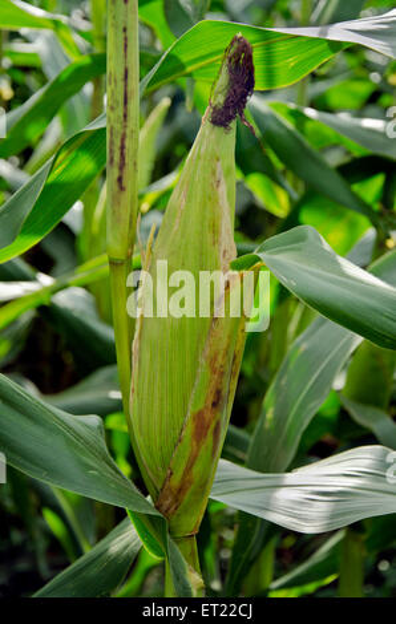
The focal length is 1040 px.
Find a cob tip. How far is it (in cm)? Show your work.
Location: (233, 84)
Edges: (222, 126), (243, 37)
Apparent size = sqrt((243 - 222)**2 + (126 - 37)**2) = 91 px
Real size ~ 5.0 cm
Distance from the camera = focal length * real size / apparent size = 1040 * 5.0 / 91 = 57.1 cm
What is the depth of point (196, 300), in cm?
57.0
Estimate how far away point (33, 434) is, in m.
0.575
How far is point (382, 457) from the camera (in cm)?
65.5
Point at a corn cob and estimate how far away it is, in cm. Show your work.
Location: (198, 341)
Edges: (170, 529), (238, 35)
Apparent size = sqrt((238 - 170)**2 + (529 - 35)**2) = 499 px
Real size ~ 27.6 cm
Distance from the camera = focal length * real size / apparent size = 1040 * 27.6 / 499 = 57.5 cm
